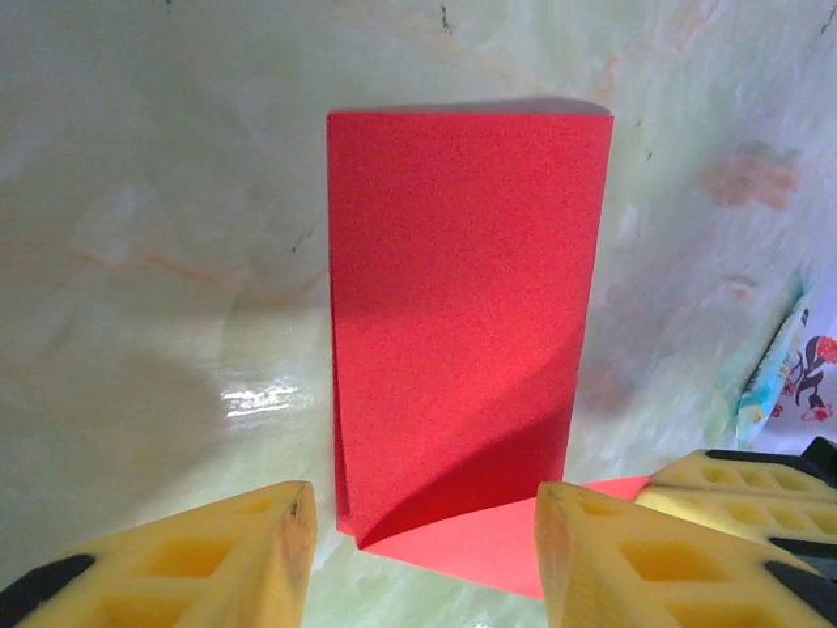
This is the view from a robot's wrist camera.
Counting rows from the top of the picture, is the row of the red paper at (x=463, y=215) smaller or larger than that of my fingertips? smaller
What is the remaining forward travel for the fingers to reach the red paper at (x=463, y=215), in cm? 4.8 cm
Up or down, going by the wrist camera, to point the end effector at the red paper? up
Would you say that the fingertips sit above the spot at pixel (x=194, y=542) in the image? yes
